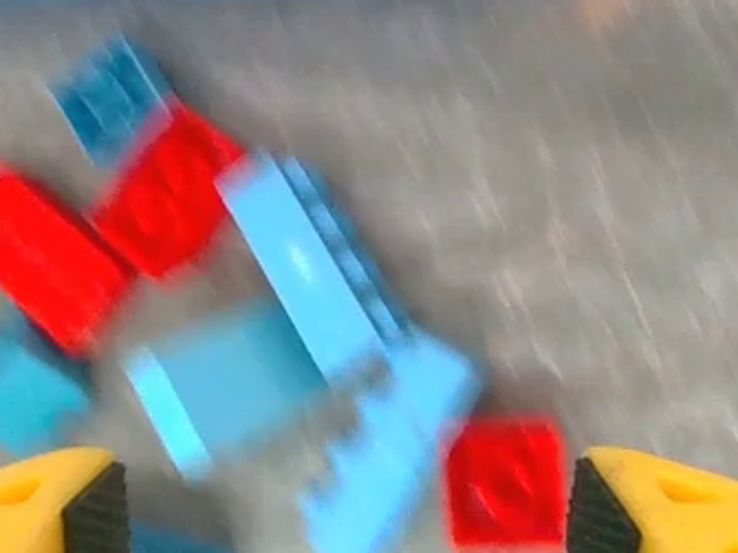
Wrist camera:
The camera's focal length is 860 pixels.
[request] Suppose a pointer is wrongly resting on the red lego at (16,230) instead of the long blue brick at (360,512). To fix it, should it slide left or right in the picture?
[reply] right
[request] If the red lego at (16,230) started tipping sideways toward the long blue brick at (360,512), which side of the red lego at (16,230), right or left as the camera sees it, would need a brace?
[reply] right
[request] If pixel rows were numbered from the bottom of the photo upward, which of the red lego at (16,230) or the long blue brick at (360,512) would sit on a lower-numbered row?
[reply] the long blue brick
